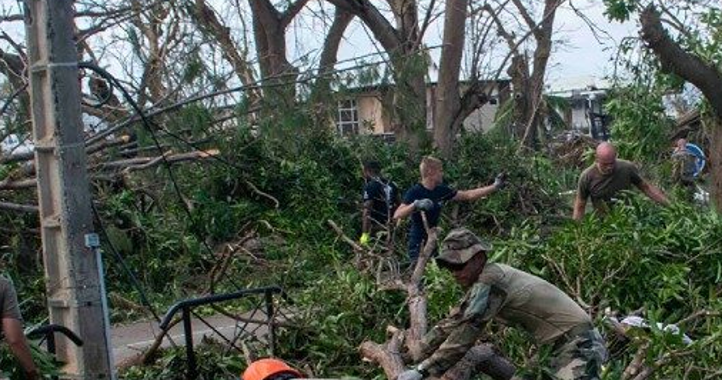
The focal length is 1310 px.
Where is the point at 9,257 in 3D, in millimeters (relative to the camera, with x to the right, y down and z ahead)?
(-3539, 710, 13915)

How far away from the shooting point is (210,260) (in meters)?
13.8

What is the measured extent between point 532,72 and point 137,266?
38.9 feet

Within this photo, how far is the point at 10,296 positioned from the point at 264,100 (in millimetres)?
4186

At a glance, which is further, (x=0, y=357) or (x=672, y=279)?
(x=672, y=279)

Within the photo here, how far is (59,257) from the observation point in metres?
8.03

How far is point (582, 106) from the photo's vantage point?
37369 millimetres

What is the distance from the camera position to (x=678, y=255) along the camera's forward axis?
986 cm

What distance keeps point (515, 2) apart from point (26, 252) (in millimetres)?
11121

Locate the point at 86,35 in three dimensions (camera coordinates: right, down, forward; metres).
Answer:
(-3.49, -1.97, 17.76)

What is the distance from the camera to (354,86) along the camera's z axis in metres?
12.2

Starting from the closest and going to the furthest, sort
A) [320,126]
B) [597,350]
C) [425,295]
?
[597,350] < [425,295] < [320,126]

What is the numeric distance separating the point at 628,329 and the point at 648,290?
1.48 m

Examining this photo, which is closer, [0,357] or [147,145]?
[0,357]

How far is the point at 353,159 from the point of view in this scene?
1809cm

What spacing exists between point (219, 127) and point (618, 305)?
4563 mm

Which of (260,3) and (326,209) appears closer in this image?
(326,209)

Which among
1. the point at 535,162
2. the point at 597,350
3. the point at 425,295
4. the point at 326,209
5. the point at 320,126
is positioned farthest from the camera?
the point at 535,162

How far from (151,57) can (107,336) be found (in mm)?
6450

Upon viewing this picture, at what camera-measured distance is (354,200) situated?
17.7 m

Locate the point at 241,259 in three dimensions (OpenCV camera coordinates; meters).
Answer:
(-1.05, 0.63, 11.96)

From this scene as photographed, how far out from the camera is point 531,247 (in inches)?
387

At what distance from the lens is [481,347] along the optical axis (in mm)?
7140
